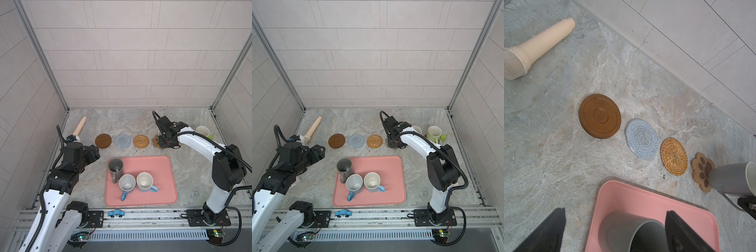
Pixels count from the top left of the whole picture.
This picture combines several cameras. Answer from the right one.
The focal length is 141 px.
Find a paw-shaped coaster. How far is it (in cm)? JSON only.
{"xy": [701, 168], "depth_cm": 45.6}
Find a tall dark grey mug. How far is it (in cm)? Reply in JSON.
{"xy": [630, 231], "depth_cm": 19.8}
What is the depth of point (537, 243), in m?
0.062
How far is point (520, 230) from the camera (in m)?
0.224
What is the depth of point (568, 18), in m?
0.374
